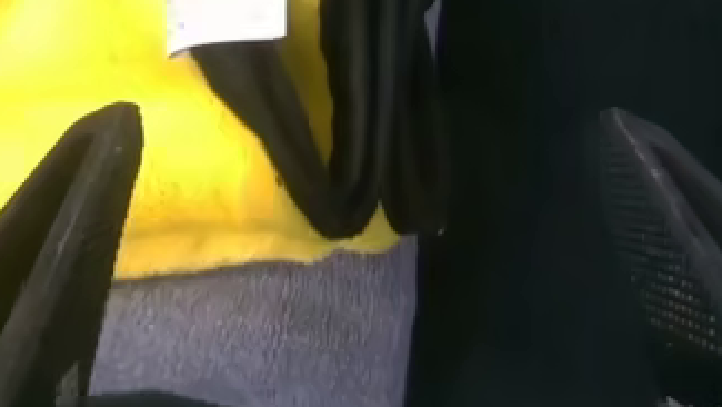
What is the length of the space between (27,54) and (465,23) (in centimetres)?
13.7

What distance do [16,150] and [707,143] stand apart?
0.20m

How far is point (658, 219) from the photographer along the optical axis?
103 mm

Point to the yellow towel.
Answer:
(21, 1)

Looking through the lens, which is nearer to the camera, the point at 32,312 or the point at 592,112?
the point at 32,312

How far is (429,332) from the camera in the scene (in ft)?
0.73

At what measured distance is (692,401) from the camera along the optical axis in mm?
97

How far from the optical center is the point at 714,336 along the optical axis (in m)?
0.09

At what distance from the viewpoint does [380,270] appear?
20.2 cm

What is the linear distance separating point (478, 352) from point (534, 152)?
64 millimetres

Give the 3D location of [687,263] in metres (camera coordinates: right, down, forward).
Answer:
(0.041, 0.008, 0.096)

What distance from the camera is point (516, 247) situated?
226mm

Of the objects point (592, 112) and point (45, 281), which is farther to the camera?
point (592, 112)

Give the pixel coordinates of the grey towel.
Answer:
(243, 345)

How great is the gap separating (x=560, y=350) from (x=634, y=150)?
0.12 metres

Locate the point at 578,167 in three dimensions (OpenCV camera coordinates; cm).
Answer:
(6.7, -1.1, 22.9)

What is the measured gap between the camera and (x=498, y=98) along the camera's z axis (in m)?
0.23

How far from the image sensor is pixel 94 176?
0.325ft
